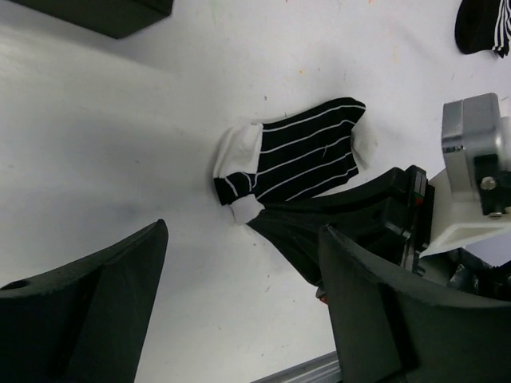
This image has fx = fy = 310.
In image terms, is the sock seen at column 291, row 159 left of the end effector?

No

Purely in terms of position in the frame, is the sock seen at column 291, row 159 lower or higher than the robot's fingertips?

The sock seen at column 291, row 159 is higher in the frame.

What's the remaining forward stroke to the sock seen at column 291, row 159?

11.7 centimetres ahead.

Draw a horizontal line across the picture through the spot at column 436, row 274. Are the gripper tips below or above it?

In the picture, the gripper tips are above the spot at column 436, row 274.

